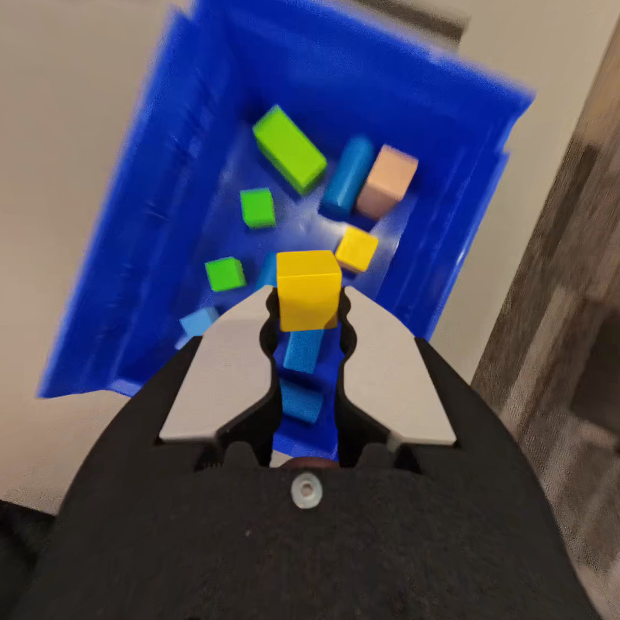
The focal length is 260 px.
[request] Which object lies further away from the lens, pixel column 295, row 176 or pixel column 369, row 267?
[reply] Pixel column 369, row 267 lies farther out.
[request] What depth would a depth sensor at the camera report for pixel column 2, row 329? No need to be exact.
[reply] About 10 in.
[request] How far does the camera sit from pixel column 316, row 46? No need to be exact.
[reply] About 7 in from the camera.
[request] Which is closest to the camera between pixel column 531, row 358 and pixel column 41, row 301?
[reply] Pretty sure it's pixel column 41, row 301.
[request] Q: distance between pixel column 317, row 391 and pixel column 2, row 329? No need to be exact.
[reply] About 13 in apart.
